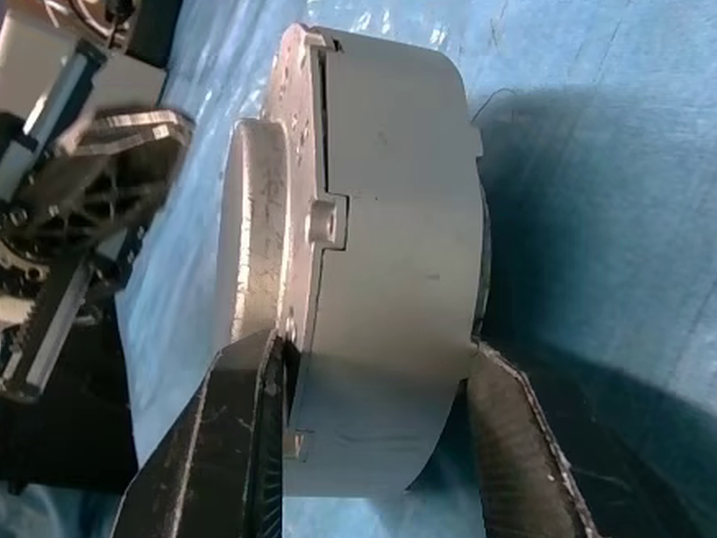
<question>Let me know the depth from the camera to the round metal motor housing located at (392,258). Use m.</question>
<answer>The camera depth at the round metal motor housing located at (392,258) is 0.089 m.</answer>
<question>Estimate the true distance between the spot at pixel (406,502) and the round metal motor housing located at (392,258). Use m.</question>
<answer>The actual distance between the spot at pixel (406,502) and the round metal motor housing located at (392,258) is close to 0.062 m.</answer>
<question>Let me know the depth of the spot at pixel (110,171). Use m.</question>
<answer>Seen from the camera, the spot at pixel (110,171) lies at a depth of 0.165 m.</answer>
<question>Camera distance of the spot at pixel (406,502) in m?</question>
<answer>The spot at pixel (406,502) is at a depth of 0.129 m.</answer>
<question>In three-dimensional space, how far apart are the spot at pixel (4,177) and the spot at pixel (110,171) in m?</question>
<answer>The straight-line distance between the spot at pixel (4,177) and the spot at pixel (110,171) is 0.049 m.</answer>
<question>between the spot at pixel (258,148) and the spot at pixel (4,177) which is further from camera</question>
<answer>For the spot at pixel (258,148) versus the spot at pixel (4,177), the deeper object is the spot at pixel (4,177).</answer>
